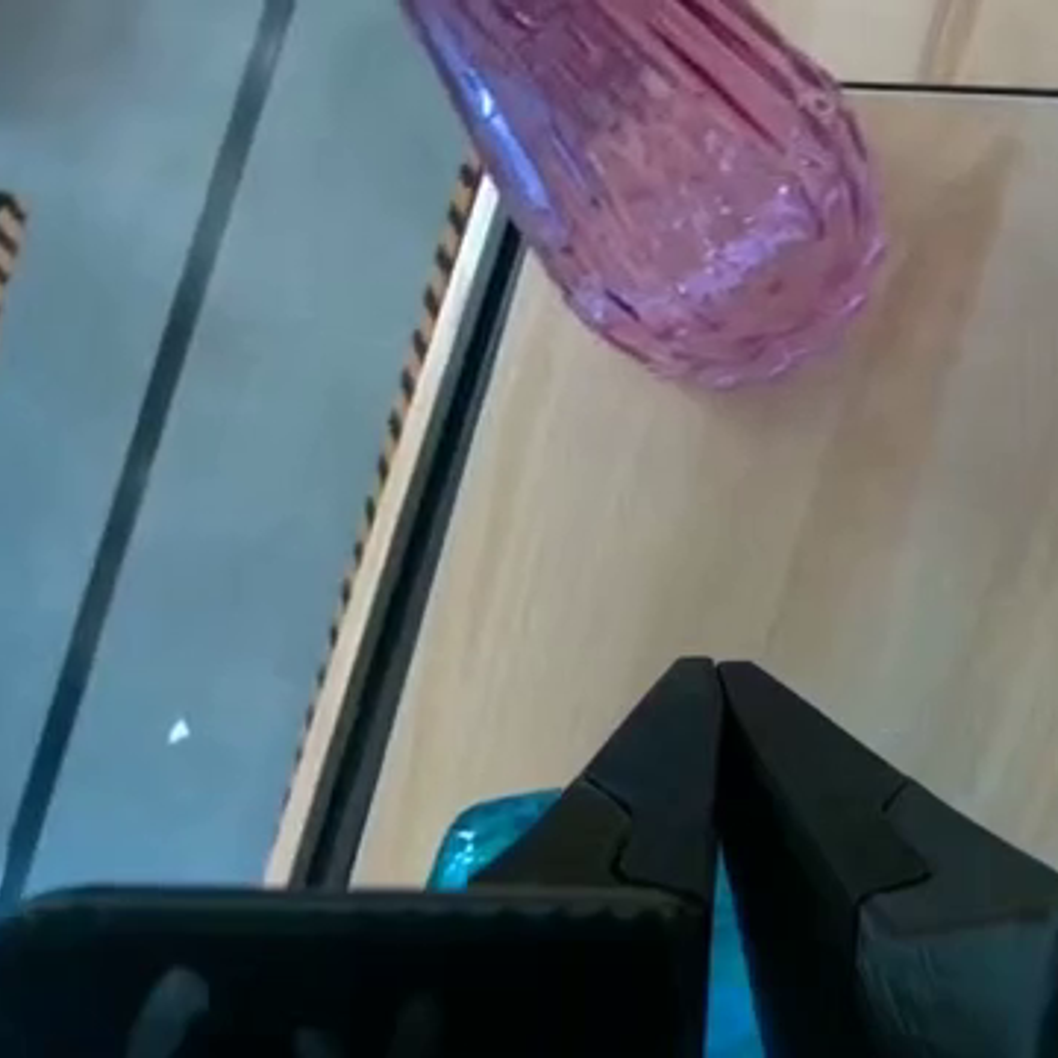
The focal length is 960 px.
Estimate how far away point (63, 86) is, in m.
1.86
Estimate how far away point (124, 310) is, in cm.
169.3
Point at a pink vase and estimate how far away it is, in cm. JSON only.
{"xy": [662, 127], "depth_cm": 14.9}
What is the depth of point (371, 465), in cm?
141.6
